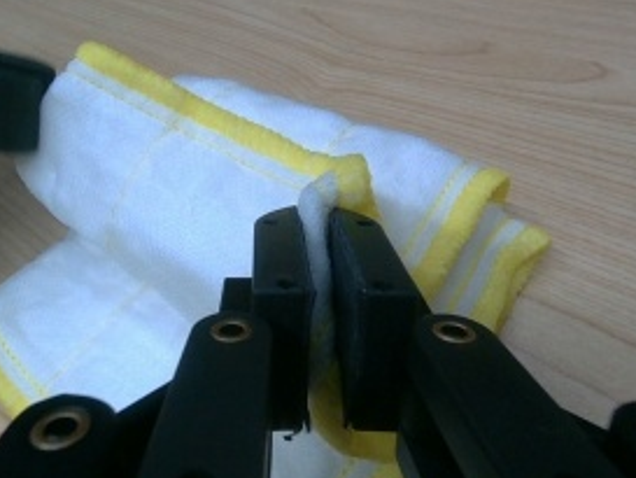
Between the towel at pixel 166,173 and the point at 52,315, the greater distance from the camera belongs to the point at 52,315.
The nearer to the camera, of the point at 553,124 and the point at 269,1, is the point at 553,124.
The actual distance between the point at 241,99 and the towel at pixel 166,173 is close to 59 mm.
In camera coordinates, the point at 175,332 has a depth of 135 mm.
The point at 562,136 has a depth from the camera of 173 mm.
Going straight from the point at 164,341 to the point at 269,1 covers 206 mm.
